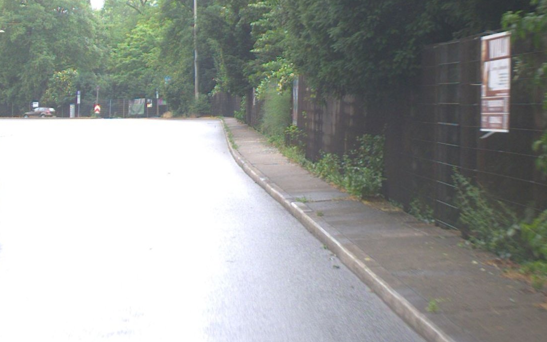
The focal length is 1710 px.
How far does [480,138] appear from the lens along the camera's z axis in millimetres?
16458

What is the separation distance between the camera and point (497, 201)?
14.9 m

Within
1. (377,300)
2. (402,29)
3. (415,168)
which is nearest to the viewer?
(377,300)

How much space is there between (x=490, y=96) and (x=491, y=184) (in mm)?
805

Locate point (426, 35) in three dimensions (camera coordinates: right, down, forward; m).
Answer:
(1.70, -1.49, 19.05)

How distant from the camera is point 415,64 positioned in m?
19.1

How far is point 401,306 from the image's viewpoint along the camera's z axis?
12345mm

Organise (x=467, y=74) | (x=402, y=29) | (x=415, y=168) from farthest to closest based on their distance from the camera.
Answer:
(x=415, y=168), (x=402, y=29), (x=467, y=74)

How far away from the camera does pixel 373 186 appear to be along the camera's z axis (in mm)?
22456

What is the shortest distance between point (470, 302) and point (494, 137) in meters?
4.19

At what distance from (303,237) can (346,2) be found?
2671mm

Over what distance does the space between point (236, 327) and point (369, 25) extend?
27.1ft

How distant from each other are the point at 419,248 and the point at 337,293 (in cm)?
259

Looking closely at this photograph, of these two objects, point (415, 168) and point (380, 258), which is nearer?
point (380, 258)

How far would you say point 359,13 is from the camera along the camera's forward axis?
1896 cm

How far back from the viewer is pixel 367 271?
14968mm

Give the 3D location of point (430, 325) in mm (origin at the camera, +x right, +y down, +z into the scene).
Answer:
(999, 979, 10998)

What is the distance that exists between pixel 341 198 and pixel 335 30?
12.1 ft

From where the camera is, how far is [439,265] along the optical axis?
14.3 m

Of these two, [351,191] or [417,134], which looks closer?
[417,134]

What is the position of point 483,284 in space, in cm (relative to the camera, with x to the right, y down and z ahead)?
(155, 84, 1281)

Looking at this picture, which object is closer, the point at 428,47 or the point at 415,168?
the point at 428,47

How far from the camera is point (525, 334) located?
10227 mm
